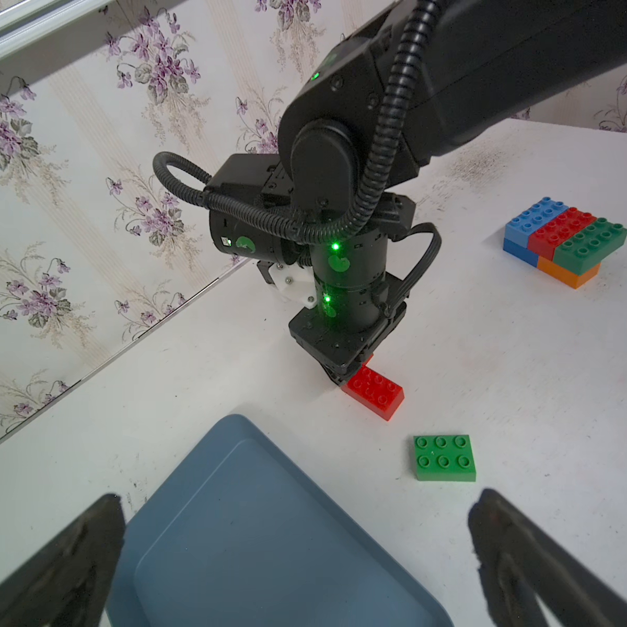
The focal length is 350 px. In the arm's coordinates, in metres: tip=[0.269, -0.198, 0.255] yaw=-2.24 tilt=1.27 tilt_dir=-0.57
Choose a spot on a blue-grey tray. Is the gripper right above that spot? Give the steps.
Blue-grey tray: at (245, 549)
Where the gripper would land: (406, 619)
Gap right in the picture: about -0.138 m
Gap up in the picture: about 0.052 m
Picture right, in the arm's axes = (cos(yaw), sin(yaw)) = (cos(-2.24), sin(-2.24)) = (-0.620, -0.784)
Picture up, in the arm's axes = (-sin(yaw), cos(yaw)) = (0.784, -0.620)
Move = gap right * picture right + gap up * picture up = -0.138 * (-0.620, -0.784) + 0.052 * (0.784, -0.620) = (0.126, 0.076) m
Goal = tip + move = (0.269, -0.198) + (0.126, 0.076) = (0.395, -0.122) m
Length of the move = sqrt(0.126^2 + 0.076^2) = 0.147 m
Lined up (within 0.02 m)? 0.147 >= 0.02, so no
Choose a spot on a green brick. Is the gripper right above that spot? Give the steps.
Green brick: at (443, 453)
Where the gripper would land: (406, 619)
Gap right in the picture: about 0.056 m
Gap up in the picture: about 0.103 m
Picture right, in the arm's axes = (cos(yaw), sin(yaw)) = (cos(-2.24), sin(-2.24)) = (-0.620, -0.784)
Picture up, in the arm's axes = (-sin(yaw), cos(yaw)) = (0.784, -0.620)
Move = gap right * picture right + gap up * picture up = 0.056 * (-0.620, -0.784) + 0.103 * (0.784, -0.620) = (0.046, -0.108) m
Goal = tip + move = (0.269, -0.198) + (0.046, -0.108) = (0.315, -0.306) m
Length of the move = sqrt(0.046^2 + (-0.108)^2) = 0.117 m
Lined up (within 0.02 m)? 0.117 >= 0.02, so no
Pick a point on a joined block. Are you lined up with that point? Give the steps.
Joined block: at (523, 225)
Where the gripper would land: (406, 619)
Gap right in the picture: about 0.210 m
Gap up in the picture: about 0.324 m
Picture right, in the arm's axes = (cos(yaw), sin(yaw)) = (cos(-2.24), sin(-2.24)) = (-0.620, -0.784)
Picture up, in the arm's axes = (-sin(yaw), cos(yaw)) = (0.784, -0.620)
Move = gap right * picture right + gap up * picture up = 0.210 * (-0.620, -0.784) + 0.324 * (0.784, -0.620) = (0.124, -0.366) m
Goal = tip + move = (0.269, -0.198) + (0.124, -0.366) = (0.393, -0.564) m
Length of the move = sqrt(0.124^2 + (-0.366)^2) = 0.386 m
Lined up (within 0.02 m)? 0.386 >= 0.02, so no
